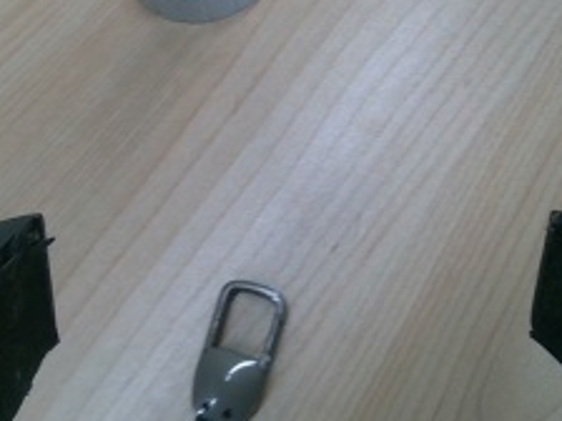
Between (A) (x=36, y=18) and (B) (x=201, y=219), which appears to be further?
(A) (x=36, y=18)

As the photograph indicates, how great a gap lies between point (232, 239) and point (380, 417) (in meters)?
0.07

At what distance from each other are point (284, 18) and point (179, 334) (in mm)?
115

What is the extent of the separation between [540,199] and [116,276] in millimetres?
136

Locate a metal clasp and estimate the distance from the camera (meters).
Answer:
[247,344], 0.170 meters

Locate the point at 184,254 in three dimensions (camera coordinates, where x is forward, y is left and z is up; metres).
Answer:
(0.178, 0.032, -0.014)

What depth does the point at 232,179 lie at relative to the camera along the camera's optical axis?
182 millimetres

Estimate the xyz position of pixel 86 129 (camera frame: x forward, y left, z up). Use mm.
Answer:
(190, 70, 29)

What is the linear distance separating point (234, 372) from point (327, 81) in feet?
0.33

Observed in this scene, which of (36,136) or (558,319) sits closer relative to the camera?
(558,319)

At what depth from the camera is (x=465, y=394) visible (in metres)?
0.16

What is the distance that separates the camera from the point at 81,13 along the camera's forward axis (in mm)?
201

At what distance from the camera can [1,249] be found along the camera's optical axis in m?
0.08

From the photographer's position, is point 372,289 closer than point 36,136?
Yes

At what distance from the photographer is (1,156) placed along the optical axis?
191 mm

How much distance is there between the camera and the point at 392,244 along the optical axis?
17.3cm

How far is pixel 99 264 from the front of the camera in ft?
0.59

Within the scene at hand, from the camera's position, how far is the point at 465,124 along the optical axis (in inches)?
7.09
